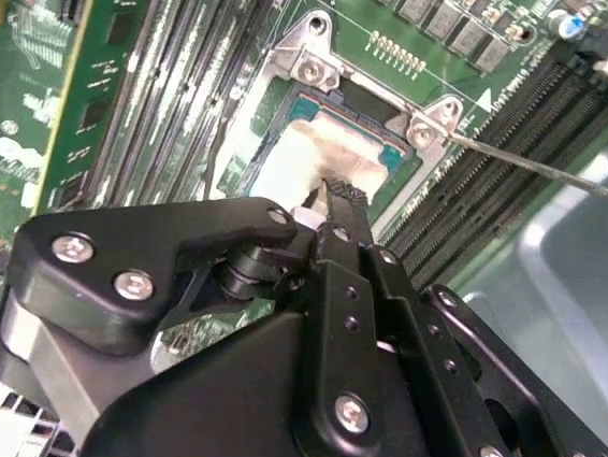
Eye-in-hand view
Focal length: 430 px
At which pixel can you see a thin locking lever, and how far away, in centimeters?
column 546, row 170, 11.3 cm
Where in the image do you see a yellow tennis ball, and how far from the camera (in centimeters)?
I don't see any yellow tennis ball in this image.
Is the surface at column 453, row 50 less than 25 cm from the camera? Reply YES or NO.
YES
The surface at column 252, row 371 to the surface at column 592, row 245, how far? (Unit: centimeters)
It comes to 14.6 cm.
